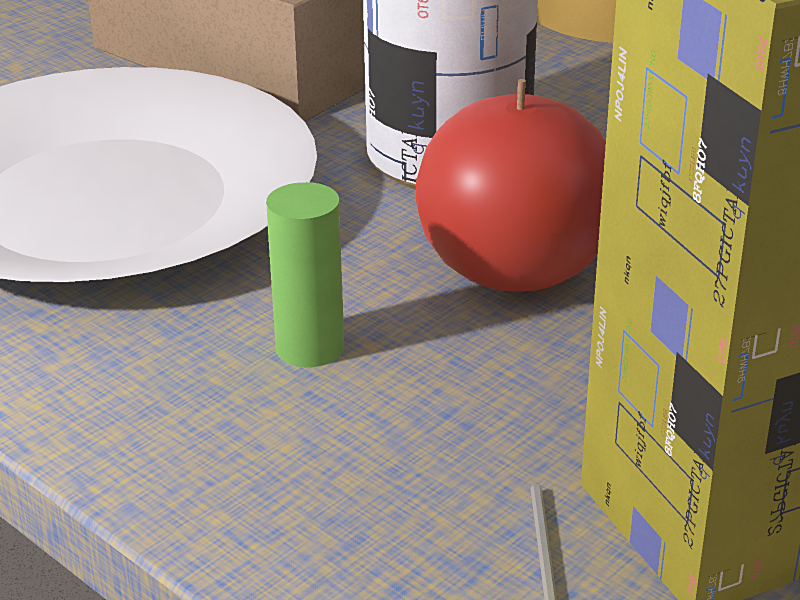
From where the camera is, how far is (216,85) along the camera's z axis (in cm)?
64.0

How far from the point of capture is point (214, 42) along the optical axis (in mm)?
659

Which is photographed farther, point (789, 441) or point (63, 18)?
point (63, 18)

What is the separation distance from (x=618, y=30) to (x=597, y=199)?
0.466 feet

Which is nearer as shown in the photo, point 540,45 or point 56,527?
point 56,527

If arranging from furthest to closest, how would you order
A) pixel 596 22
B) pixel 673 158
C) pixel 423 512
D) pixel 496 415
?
pixel 596 22 → pixel 496 415 → pixel 423 512 → pixel 673 158

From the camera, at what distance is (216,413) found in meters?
0.486

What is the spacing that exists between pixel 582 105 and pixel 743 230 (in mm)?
325

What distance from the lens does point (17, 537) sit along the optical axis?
135.1 centimetres

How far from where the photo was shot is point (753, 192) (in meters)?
0.338

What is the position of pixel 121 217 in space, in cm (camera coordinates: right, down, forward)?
(-10.4, -3.1, 57.9)

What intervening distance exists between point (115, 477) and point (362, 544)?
0.080 m

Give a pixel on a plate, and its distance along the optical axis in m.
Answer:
(137, 170), 0.609 m

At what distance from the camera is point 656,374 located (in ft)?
1.301

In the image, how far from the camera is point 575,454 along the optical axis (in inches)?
18.42

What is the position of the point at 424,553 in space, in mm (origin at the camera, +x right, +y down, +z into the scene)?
(7, 71, 433)

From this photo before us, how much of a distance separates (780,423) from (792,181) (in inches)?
2.79

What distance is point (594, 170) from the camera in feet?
1.674
